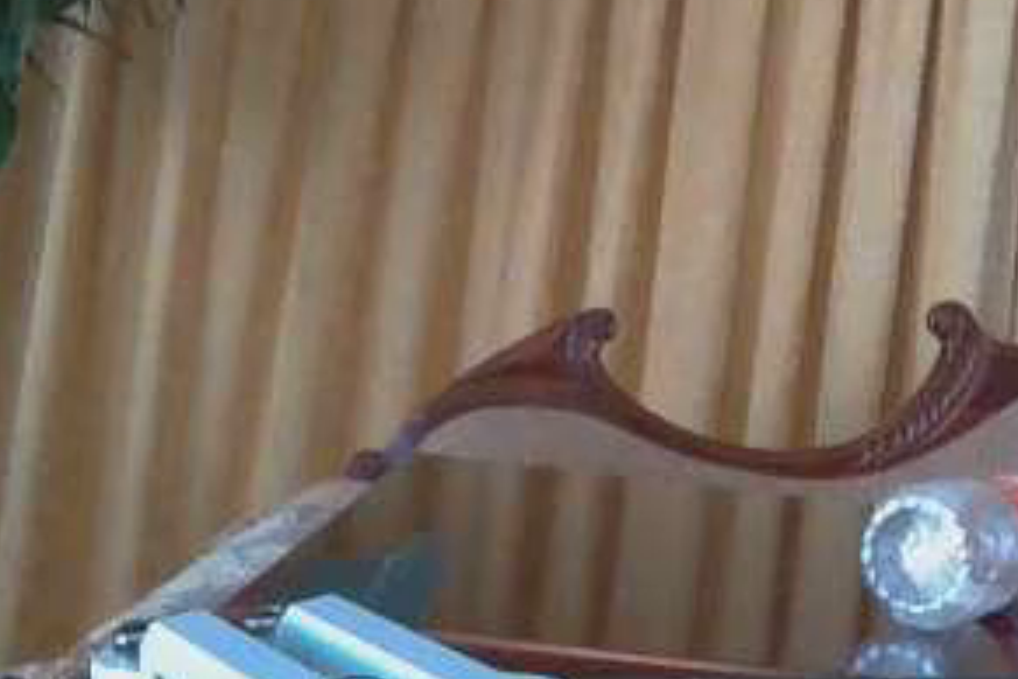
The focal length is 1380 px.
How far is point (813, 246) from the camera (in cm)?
271.0
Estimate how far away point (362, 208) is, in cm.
266.2
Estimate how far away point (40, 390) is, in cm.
256.3
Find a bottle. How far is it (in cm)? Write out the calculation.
Position in the image: (960, 554)
Endpoints: (970, 482), (978, 618)
Size in the image = √((978 − 970)² + (618 − 482)²) = 136 px
Physical size ≈ 6.0 cm
Distance from the camera = focal length × physical size / size in the image = 1380 × 6.0 / 136 = 60.9 cm
